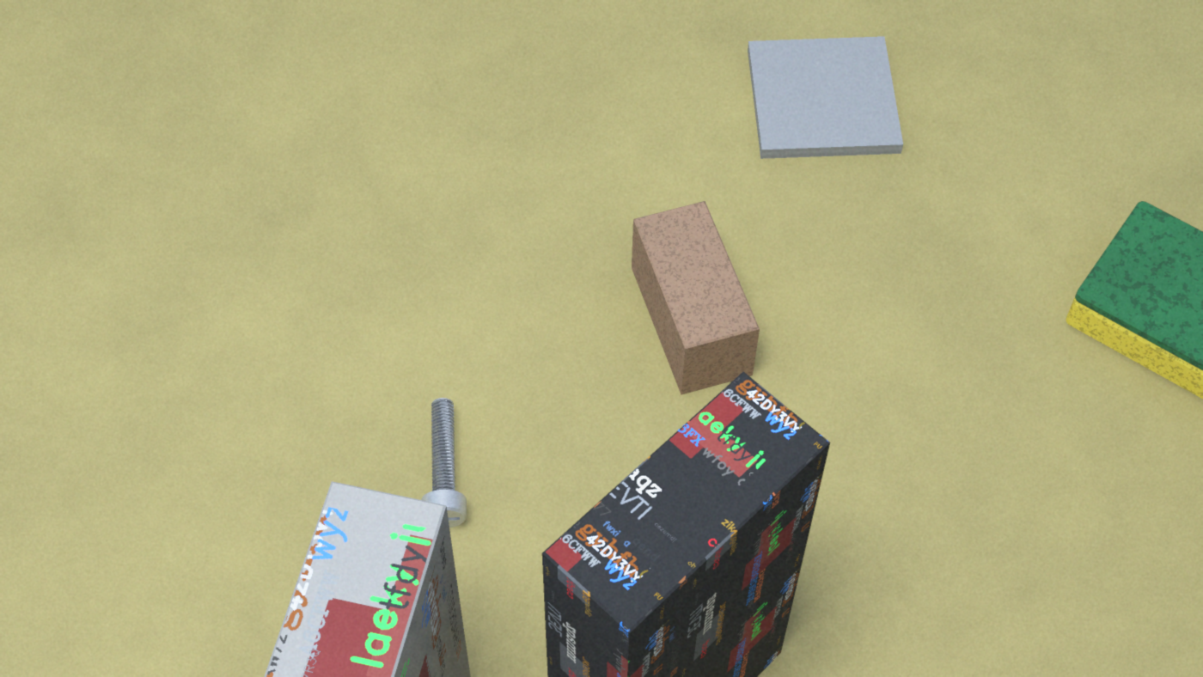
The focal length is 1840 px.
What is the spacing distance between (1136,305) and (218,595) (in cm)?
41.5

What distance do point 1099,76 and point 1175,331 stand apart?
168mm

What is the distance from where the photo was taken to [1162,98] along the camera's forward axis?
90.5 cm

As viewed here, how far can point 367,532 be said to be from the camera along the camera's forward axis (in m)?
0.588

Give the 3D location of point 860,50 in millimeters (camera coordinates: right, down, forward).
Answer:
(128, -143, 911)

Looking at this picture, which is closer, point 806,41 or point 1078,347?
point 1078,347

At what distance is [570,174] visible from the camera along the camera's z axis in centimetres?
87.8

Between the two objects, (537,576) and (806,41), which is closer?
(537,576)

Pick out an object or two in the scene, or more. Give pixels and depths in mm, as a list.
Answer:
- tile [824, 97]: 895 mm
- bolt [445, 463]: 779 mm

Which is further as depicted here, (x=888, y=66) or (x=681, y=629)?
(x=888, y=66)

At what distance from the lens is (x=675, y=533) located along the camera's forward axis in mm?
579

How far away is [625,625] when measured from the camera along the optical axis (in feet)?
1.846

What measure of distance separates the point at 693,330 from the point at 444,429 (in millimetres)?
115

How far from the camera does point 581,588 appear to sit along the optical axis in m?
0.570

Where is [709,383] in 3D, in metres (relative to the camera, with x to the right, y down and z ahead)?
(0.048, 0.020, 0.812)

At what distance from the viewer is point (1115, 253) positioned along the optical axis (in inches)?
32.47

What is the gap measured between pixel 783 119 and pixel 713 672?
31.2cm

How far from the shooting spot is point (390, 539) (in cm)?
58.7
